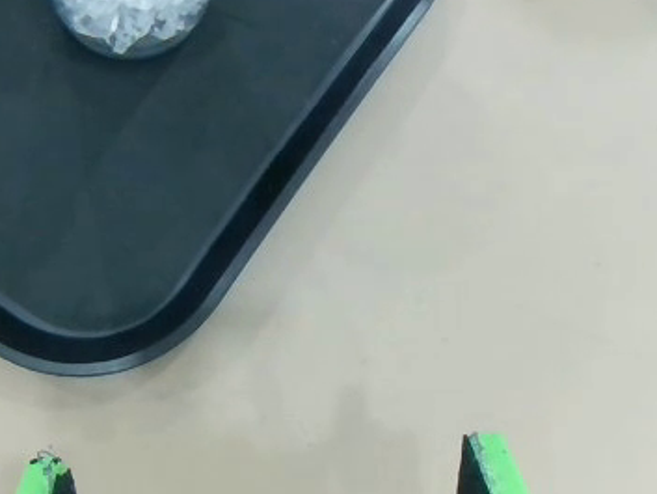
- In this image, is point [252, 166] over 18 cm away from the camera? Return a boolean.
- true
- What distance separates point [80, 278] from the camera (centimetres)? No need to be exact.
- 23 cm
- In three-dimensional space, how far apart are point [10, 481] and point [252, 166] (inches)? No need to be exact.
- 6 in
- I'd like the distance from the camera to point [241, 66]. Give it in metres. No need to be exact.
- 0.26 m
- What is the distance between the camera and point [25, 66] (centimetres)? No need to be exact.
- 24 cm
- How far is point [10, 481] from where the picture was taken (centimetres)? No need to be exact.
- 21 cm
